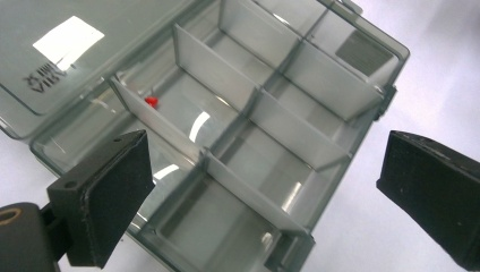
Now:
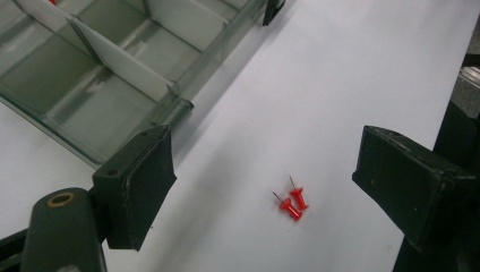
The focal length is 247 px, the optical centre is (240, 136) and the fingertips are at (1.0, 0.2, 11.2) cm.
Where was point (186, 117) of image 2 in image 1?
[309, 255]
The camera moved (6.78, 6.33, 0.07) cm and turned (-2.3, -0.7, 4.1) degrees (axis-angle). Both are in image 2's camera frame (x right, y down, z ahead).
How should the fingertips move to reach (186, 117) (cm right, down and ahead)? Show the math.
In image 1: (309, 255)
Lens distortion: small
Without the rotation = (309, 255) rotated by (2.3, 0.7, -4.1) degrees = (319, 238)
Disparity in x = 319 - 186 = 133 px
Pixels from centre = 319 - 240 = 79 px
Depth = (focal length · move right - pixels from centre · move ahead) / disparity = (247 · 6.78 - 79 · 0.07) / 133 = (1674.66 - 5.53) / 133 = 1669.13 / 133 = 12.5 cm
Right of the camera = (x - centre x) · depth / focal length = (186 - 240) · 12.5 / 247 = -2.7 cm
Down from the camera = (y - centre y) · depth / focal length = (117 - 136) · 12.5 / 247 = -1.0 cm
From the fingertips = (right, down, depth) - fingertips = (-2.7, -1.0, 12.5) - (1.0, 0.2, 11.2) = (-3.7, -1.2, 1.3) cm
Between the fingers? no
